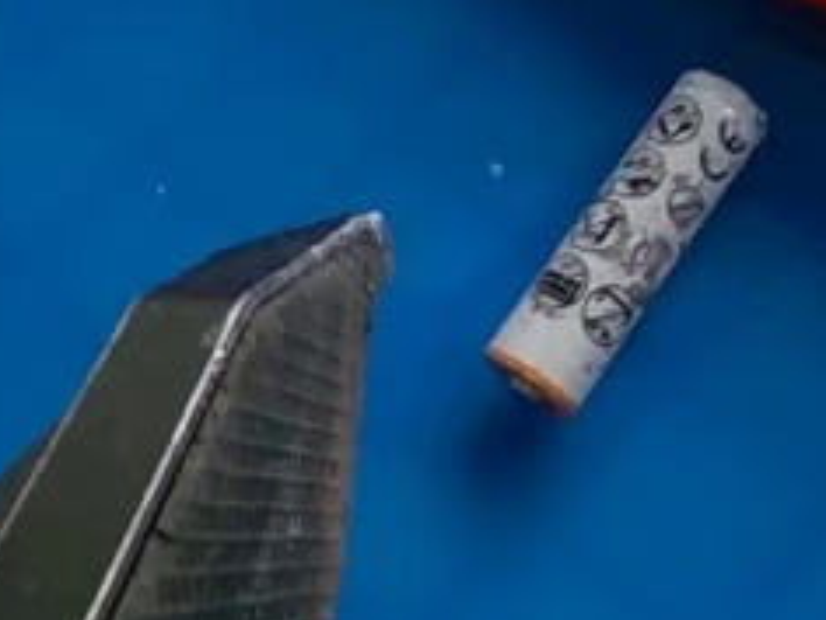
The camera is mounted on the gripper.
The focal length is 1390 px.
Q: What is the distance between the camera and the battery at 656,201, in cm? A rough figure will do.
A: Roughly 17 centimetres.
